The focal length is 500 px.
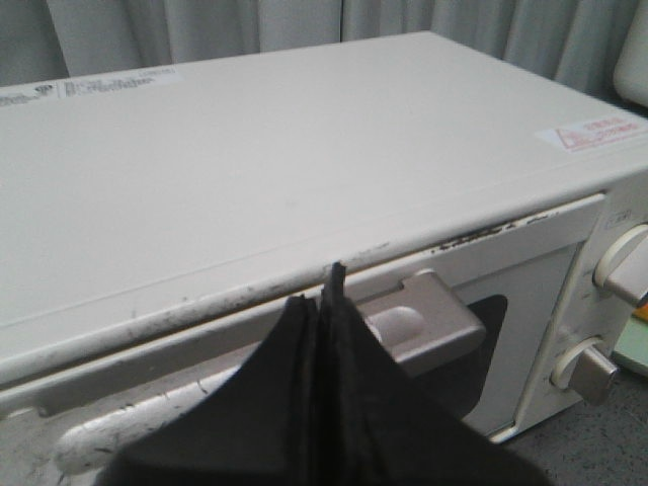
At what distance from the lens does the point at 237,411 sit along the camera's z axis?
0.071 m

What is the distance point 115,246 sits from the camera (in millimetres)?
153

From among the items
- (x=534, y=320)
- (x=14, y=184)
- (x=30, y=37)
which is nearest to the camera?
(x=14, y=184)

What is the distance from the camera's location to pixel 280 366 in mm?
89

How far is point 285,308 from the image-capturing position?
0.124 meters

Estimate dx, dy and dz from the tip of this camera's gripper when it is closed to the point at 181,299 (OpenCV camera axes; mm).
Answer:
(-38, -13, 17)

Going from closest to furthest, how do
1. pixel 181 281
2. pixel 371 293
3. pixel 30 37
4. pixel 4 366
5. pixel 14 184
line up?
pixel 4 366
pixel 181 281
pixel 371 293
pixel 14 184
pixel 30 37

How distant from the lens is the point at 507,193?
0.186 metres

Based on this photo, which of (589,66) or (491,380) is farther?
(589,66)

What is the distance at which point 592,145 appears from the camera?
0.223 metres

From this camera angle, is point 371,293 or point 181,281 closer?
point 181,281

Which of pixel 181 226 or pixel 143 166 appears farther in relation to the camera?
pixel 143 166

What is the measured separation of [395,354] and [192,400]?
5.2 cm

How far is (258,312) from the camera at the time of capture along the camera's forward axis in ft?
0.455

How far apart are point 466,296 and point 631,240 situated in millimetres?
80

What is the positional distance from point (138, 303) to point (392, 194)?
0.094 meters

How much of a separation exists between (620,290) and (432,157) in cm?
9.6

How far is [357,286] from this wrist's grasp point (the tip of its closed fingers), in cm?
4.3

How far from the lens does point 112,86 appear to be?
0.270 meters

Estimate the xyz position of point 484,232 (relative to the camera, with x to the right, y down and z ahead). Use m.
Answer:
(0.055, 0.003, 0.174)

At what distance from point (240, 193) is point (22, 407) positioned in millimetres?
90

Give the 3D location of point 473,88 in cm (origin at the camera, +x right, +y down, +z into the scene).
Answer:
(8.3, -7.5, 28.1)

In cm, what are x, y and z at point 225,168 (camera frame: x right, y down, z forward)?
(-3.9, -2.1, 19.5)

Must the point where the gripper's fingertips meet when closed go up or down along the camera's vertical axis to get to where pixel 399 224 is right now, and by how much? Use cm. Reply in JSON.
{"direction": "up", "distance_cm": 3.3}

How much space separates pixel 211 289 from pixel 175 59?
408 millimetres

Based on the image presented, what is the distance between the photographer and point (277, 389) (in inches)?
3.16

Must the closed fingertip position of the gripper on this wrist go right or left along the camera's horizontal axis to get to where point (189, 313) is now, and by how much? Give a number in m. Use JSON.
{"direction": "left", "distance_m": 0.035}
